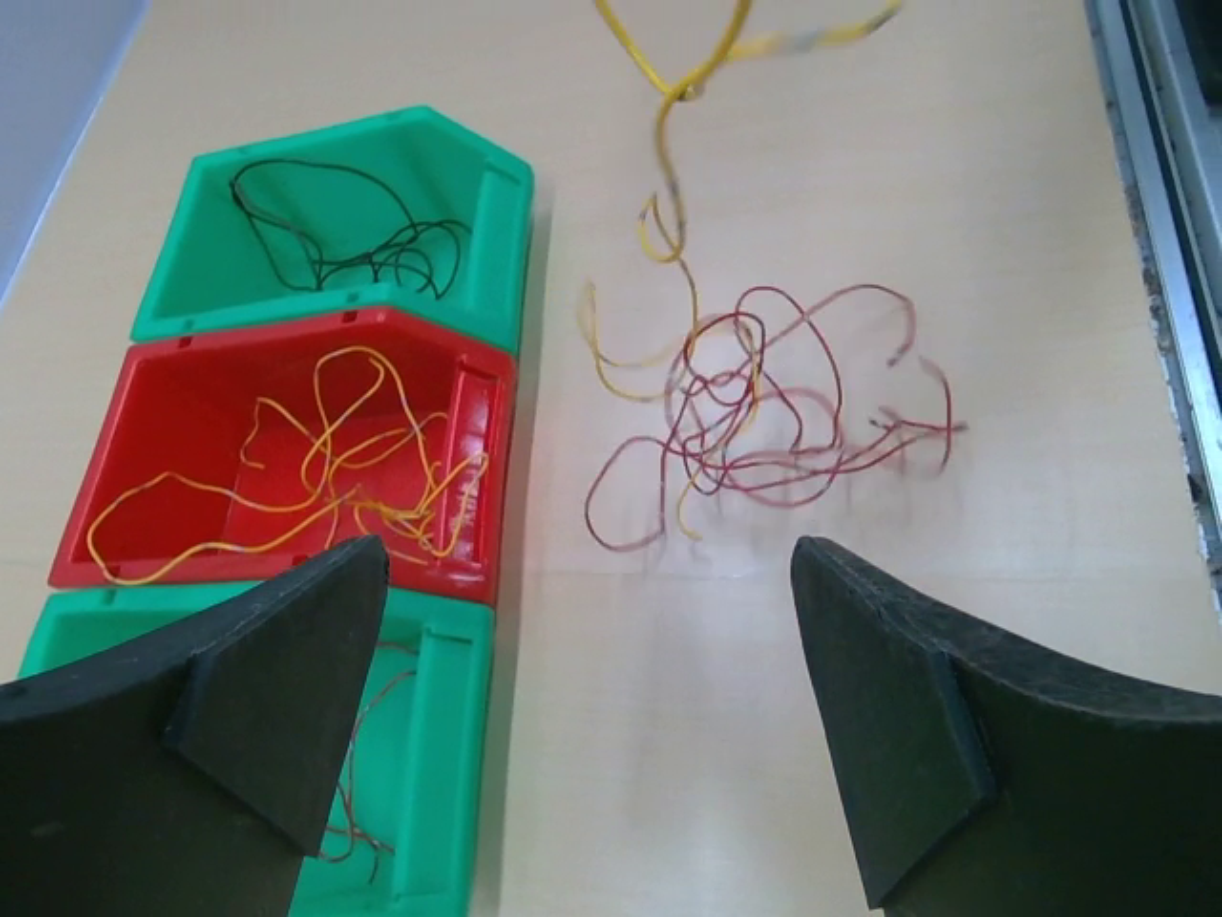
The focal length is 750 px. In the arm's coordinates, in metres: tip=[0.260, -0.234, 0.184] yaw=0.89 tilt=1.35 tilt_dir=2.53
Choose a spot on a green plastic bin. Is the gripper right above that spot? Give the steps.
Green plastic bin: at (222, 276)
Where the gripper would land: (725, 690)
Gap right in the picture ≈ -0.248 m
Gap up in the picture ≈ 0.220 m
Picture right, in the arm's axes = (cos(yaw), sin(yaw)) = (cos(0.89), sin(0.89)) = (0.629, 0.777)
Picture up, in the arm's axes = (-sin(yaw), cos(yaw)) = (-0.777, 0.629)
Move = gap right · picture right + gap up · picture up = -0.248 · (0.629, 0.777) + 0.220 · (-0.777, 0.629) = (-0.327, -0.054) m
Goal = tip + move = (0.260, -0.234) + (-0.327, -0.054) = (-0.067, -0.288) m
Distance to move = √((-0.327)² + (-0.054)²) = 0.331 m
Lined up (within 0.02 m)? 0.331 ≥ 0.02, so no
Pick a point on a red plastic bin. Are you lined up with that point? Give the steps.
Red plastic bin: at (180, 415)
Where the gripper would land: (725, 690)
Gap right in the picture ≈ -0.252 m
Gap up in the picture ≈ 0.135 m
Picture right, in the arm's axes = (cos(yaw), sin(yaw)) = (cos(0.89), sin(0.89)) = (0.629, 0.777)
Picture up, in the arm's axes = (-sin(yaw), cos(yaw)) = (-0.777, 0.629)
Move = gap right · picture right + gap up · picture up = -0.252 · (0.629, 0.777) + 0.135 · (-0.777, 0.629) = (-0.263, -0.111) m
Goal = tip + move = (0.260, -0.234) + (-0.263, -0.111) = (-0.003, -0.345) m
Distance to move = √((-0.263)² + (-0.111)²) = 0.285 m
Lined up (within 0.02 m)? 0.285 ≥ 0.02, so no
